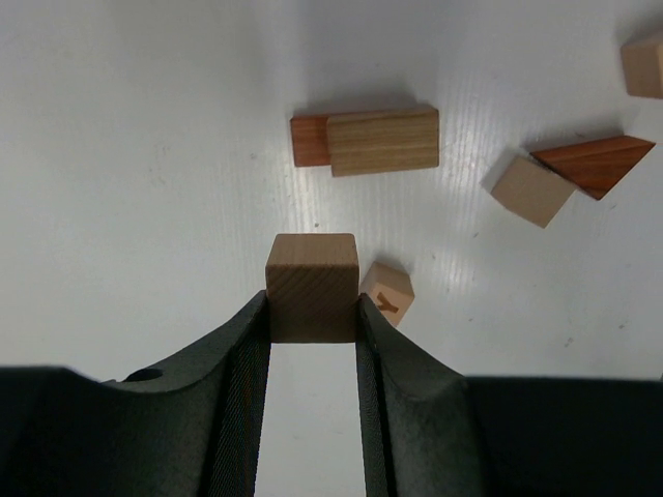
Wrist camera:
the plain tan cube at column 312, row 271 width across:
3.1 centimetres
